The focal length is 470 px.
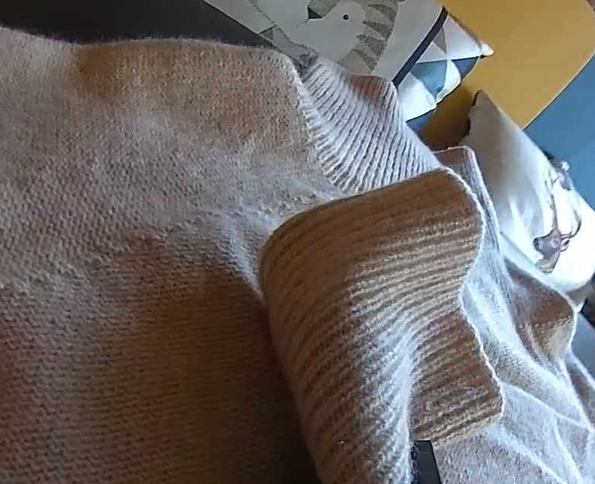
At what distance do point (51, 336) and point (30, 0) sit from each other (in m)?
0.180

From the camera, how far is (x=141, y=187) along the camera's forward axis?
13.3 cm

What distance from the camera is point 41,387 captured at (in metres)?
0.085

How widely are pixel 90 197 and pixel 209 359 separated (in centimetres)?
5.5

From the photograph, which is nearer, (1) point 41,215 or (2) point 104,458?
(2) point 104,458

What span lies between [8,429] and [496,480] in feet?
0.515

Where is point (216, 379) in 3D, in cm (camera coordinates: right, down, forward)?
(-2.0, 3.3, 11.1)

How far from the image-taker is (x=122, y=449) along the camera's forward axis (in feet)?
0.286

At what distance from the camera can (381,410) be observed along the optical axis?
9.7 centimetres

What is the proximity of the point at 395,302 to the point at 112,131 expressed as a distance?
0.330 ft

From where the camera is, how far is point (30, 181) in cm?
11.1

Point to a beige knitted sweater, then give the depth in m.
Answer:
(32,284), 0.096 m

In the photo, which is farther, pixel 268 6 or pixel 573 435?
pixel 268 6

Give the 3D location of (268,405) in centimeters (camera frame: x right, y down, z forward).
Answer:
(-0.8, 4.1, 11.4)

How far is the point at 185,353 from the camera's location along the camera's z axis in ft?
0.361

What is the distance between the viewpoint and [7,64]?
0.423ft

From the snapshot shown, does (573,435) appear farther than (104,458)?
Yes

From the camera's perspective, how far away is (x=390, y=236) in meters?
0.121
